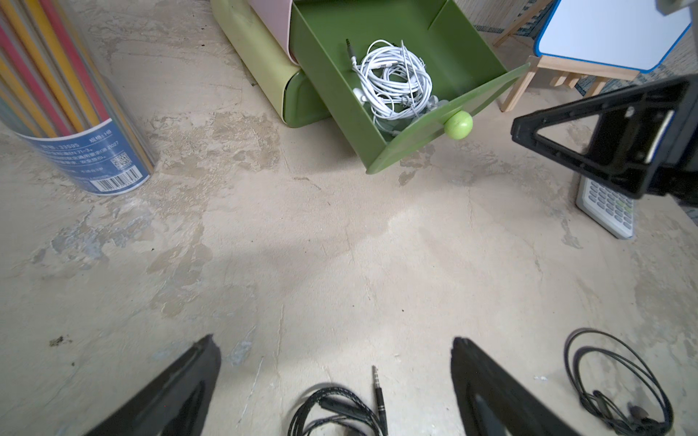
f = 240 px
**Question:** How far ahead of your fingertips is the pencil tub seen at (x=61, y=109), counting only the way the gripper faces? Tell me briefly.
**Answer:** 0.098 meters.

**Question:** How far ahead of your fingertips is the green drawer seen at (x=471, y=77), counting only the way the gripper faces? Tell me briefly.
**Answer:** 0.254 meters.

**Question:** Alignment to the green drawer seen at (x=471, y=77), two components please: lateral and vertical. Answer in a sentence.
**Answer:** 0.154 meters to the right and 0.090 meters up should do it.

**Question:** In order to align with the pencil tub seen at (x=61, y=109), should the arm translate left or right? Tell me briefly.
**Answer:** Easy: left.

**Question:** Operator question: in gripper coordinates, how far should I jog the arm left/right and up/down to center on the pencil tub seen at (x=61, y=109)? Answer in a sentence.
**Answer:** To line the gripper up with the pencil tub seen at (x=61, y=109) in its own frame, it should move 0.170 meters to the left and 0.073 meters up.

